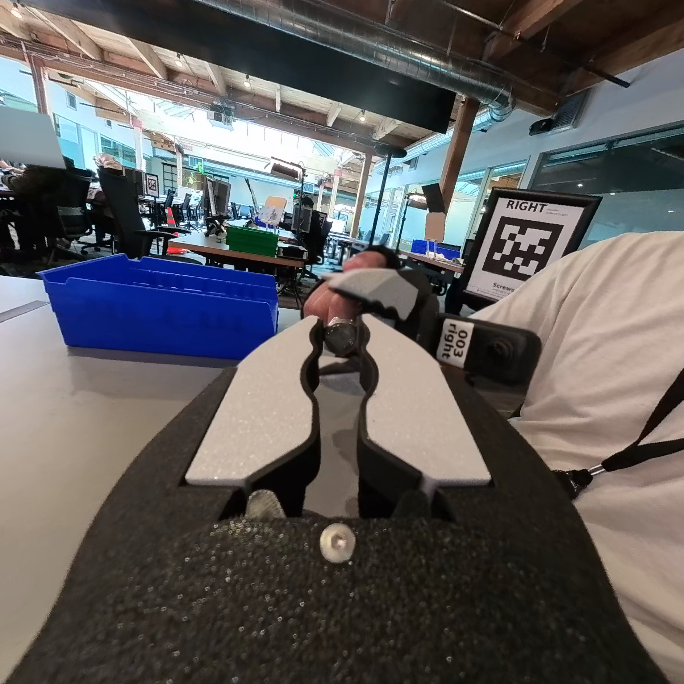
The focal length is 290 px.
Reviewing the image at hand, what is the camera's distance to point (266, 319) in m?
0.432

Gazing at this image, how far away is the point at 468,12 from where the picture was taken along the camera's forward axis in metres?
2.691

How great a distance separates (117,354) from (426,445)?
1.579ft

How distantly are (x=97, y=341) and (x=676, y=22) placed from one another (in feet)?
16.169

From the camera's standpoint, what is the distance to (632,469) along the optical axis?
0.986 ft

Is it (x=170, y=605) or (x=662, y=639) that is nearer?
(x=170, y=605)

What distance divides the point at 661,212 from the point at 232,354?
4459 millimetres

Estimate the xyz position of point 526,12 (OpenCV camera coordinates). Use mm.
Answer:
(1757, -3128, 2743)

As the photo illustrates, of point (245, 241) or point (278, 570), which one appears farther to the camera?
point (245, 241)

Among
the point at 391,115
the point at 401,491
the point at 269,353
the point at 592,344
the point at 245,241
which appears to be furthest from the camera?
the point at 391,115

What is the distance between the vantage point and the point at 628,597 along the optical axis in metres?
0.269

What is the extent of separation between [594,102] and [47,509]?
203.41 inches

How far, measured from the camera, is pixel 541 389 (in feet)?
1.353

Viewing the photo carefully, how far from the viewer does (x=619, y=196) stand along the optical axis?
10.727 feet

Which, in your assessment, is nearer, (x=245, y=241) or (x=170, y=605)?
(x=170, y=605)

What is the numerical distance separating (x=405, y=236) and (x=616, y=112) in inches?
105.89

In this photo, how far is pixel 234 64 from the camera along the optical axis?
3.310 m

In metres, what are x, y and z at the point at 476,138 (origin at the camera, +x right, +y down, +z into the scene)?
(2.235, -3.360, 4.796)

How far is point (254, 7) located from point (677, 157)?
4.330 meters

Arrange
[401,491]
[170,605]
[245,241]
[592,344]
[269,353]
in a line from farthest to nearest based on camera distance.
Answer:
[245,241], [592,344], [269,353], [401,491], [170,605]

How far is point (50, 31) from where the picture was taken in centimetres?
468.5

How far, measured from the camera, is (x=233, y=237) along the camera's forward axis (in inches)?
64.99

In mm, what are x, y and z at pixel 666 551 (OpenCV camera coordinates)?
(295, 190, 266)
